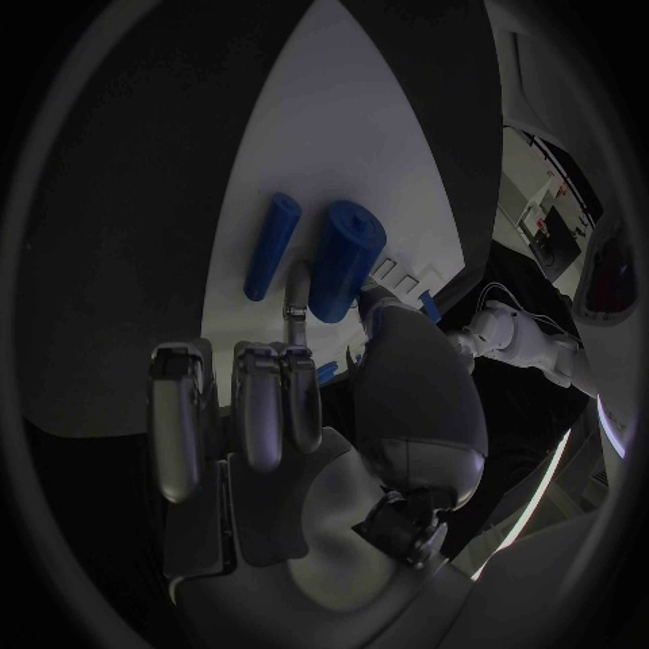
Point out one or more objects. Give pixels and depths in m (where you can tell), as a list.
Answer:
- thinner blue peg (269,242): 0.075 m
- thick blue cylinder (346,256)

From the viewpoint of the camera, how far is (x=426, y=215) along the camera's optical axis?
123 millimetres

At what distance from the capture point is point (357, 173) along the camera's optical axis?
7.9 centimetres

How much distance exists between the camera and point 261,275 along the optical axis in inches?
3.38

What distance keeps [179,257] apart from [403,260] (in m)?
0.177

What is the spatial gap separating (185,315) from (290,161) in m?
0.101

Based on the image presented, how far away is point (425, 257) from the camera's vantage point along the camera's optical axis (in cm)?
17.6

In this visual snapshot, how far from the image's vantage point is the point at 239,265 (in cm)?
9.2

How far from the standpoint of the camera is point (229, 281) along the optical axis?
0.097m

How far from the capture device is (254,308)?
0.405 ft

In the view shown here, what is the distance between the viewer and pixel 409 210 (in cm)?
11.2

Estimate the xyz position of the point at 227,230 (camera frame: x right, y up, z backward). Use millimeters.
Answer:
(-43, 35, -75)

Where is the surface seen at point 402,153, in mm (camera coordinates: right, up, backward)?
(45, 74, -76)

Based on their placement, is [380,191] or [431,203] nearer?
[380,191]

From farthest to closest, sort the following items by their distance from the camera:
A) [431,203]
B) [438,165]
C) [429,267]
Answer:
[429,267]
[431,203]
[438,165]

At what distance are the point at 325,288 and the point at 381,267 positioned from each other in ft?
0.188

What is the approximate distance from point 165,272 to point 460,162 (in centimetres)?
20.3

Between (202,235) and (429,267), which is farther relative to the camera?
(429,267)
